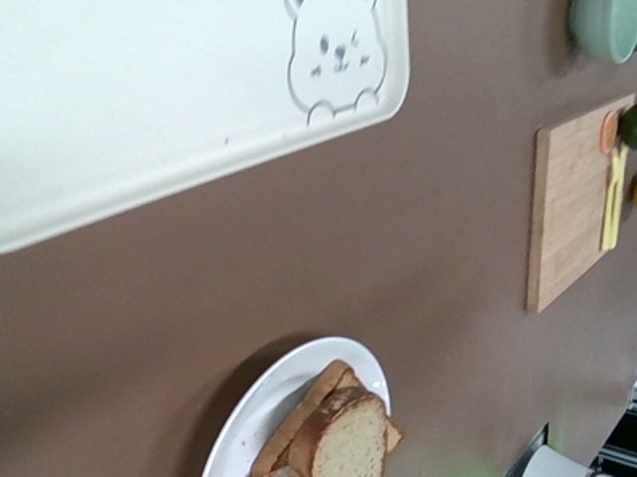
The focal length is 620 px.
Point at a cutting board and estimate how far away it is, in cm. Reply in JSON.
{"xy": [572, 163], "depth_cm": 79.7}
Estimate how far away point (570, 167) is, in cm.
79.5
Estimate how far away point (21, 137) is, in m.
0.29
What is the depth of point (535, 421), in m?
0.96
